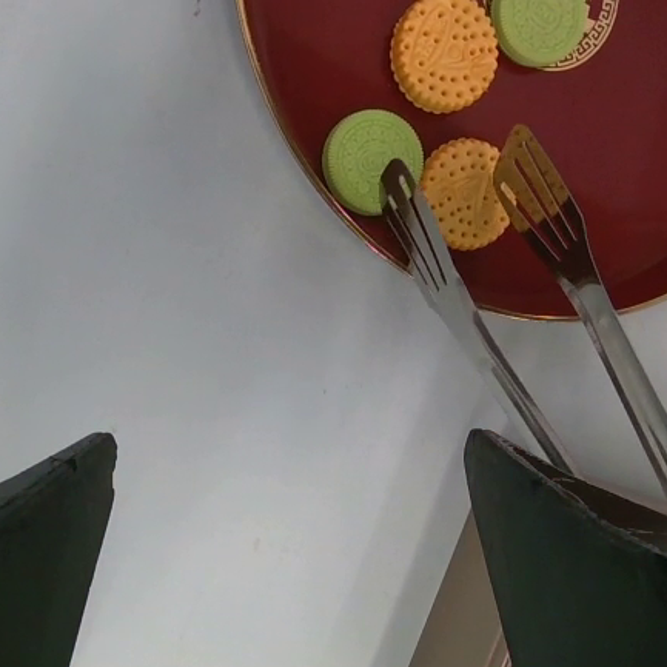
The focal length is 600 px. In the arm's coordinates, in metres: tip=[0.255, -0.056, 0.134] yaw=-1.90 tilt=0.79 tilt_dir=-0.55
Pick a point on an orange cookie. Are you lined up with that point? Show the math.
Orange cookie: pixel (442, 46)
Where the gripper would land if lowered vertically: (233, 382)
Offset right in the picture ~ 0.091 m
Offset up in the picture ~ 0.144 m
Picture right, in the arm's axes = (cos(yaw), sin(yaw)) = (cos(-1.90), sin(-1.90)) = (-0.323, -0.946)
Picture up, in the arm's axes = (-sin(yaw), cos(yaw)) = (0.946, -0.323)
Move = offset right * picture right + offset up * picture up = 0.091 * (-0.323, -0.946) + 0.144 * (0.946, -0.323) = (0.107, -0.133) m
Target = tip + move = (0.255, -0.056) + (0.107, -0.133) = (0.362, -0.189) m
Length of the move = sqrt(0.107**2 + (-0.133)**2) = 0.171 m
Lined up (within 0.02 m)? 0.171 >= 0.02, so no
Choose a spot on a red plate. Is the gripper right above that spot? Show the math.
Red plate: pixel (663, 131)
Where the gripper would land if lowered vertically: (233, 382)
Offset right in the picture ~ 0.214 m
Offset up in the picture ~ 0.119 m
Picture right, in the arm's axes = (cos(yaw), sin(yaw)) = (cos(-1.90), sin(-1.90)) = (-0.323, -0.946)
Picture up, in the arm's axes = (-sin(yaw), cos(yaw)) = (0.946, -0.323)
Move = offset right * picture right + offset up * picture up = 0.214 * (-0.323, -0.946) + 0.119 * (0.946, -0.323) = (0.043, -0.241) m
Target = tip + move = (0.255, -0.056) + (0.043, -0.241) = (0.298, -0.297) m
Length of the move = sqrt(0.043**2 + (-0.241)**2) = 0.245 m
Lined up (within 0.02 m)? 0.245 >= 0.02, so no
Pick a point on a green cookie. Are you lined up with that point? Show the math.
Green cookie: pixel (539, 31)
Where the gripper would land if lowered vertically: (233, 382)
Offset right in the picture ~ 0.139 m
Offset up in the picture ~ 0.156 m
Picture right, in the arm's axes = (cos(yaw), sin(yaw)) = (cos(-1.90), sin(-1.90)) = (-0.323, -0.946)
Picture up, in the arm's axes = (-sin(yaw), cos(yaw)) = (0.946, -0.323)
Move = offset right * picture right + offset up * picture up = 0.139 * (-0.323, -0.946) + 0.156 * (0.946, -0.323) = (0.103, -0.182) m
Target = tip + move = (0.255, -0.056) + (0.103, -0.182) = (0.358, -0.238) m
Length of the move = sqrt(0.103**2 + (-0.182)**2) = 0.209 m
Lined up (within 0.02 m)? 0.209 >= 0.02, so no
